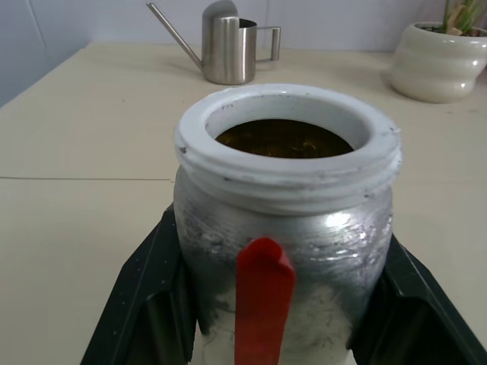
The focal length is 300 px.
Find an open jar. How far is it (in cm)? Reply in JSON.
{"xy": [284, 227], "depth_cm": 5.3}
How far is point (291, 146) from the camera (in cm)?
7.6
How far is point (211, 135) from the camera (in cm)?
6.5
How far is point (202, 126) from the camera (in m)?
0.060
